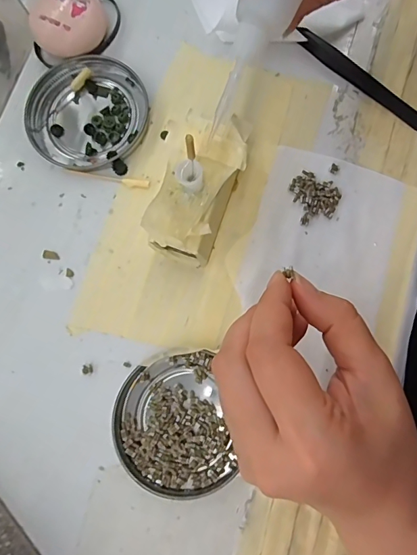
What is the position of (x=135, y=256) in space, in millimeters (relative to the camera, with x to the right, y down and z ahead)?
(-45, -14, 274)

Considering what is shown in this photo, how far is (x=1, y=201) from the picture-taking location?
0.29 meters

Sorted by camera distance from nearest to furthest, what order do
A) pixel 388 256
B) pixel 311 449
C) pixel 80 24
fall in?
pixel 311 449
pixel 388 256
pixel 80 24

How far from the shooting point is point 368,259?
0.810 feet

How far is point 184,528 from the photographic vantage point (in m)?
0.25

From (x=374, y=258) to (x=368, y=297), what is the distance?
0.02m

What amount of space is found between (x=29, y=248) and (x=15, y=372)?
77 millimetres

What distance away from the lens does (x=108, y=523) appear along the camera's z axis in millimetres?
254

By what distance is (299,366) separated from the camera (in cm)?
15.8

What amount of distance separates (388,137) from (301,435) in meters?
0.20

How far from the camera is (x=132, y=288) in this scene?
271 millimetres

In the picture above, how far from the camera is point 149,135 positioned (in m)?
0.28

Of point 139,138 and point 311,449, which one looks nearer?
point 311,449

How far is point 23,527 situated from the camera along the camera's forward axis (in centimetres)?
26.1

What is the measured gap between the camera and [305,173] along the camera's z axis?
26.1cm

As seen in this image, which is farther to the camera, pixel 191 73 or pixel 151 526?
pixel 191 73

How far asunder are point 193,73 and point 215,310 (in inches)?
6.38

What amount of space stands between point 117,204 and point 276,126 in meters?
0.12

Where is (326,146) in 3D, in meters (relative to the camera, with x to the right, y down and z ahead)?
(0.077, -0.086, 0.264)

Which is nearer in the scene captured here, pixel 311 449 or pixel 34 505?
pixel 311 449

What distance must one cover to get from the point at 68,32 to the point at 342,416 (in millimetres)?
282

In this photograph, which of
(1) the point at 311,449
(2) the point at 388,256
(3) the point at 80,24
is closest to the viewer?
(1) the point at 311,449

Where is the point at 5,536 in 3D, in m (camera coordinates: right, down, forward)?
(-0.107, 0.139, 0.251)
